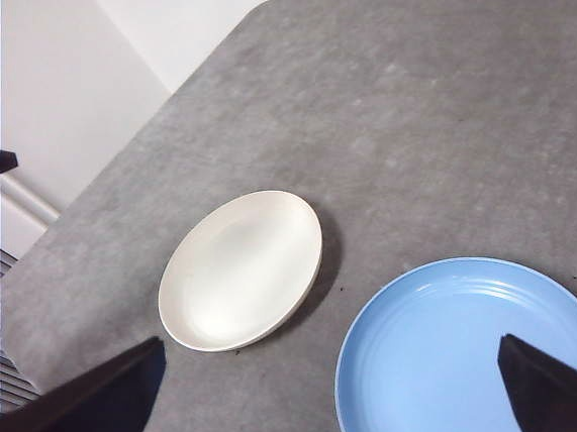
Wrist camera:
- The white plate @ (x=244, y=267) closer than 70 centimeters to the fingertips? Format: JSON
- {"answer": true}
